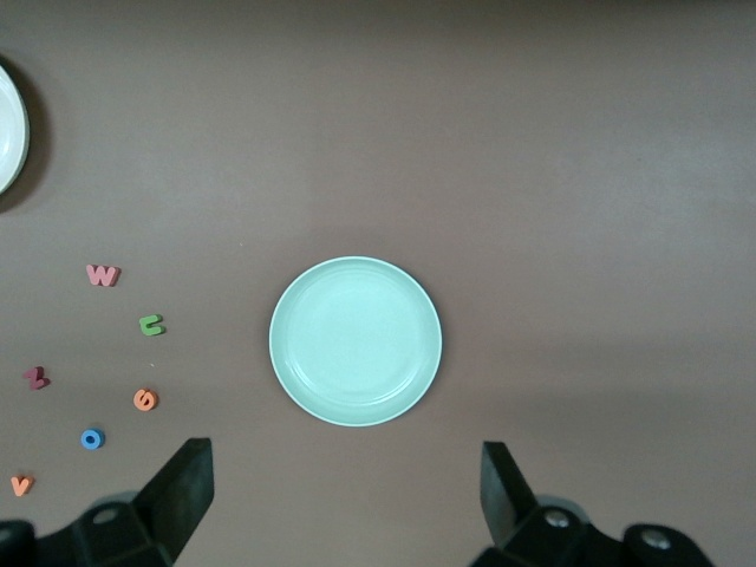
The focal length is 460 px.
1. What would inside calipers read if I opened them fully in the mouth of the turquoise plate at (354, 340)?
18.7 cm.
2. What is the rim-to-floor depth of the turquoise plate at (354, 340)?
1.8 cm.
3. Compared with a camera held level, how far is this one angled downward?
84 deg.
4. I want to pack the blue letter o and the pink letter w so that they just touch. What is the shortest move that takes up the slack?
18.0 cm.
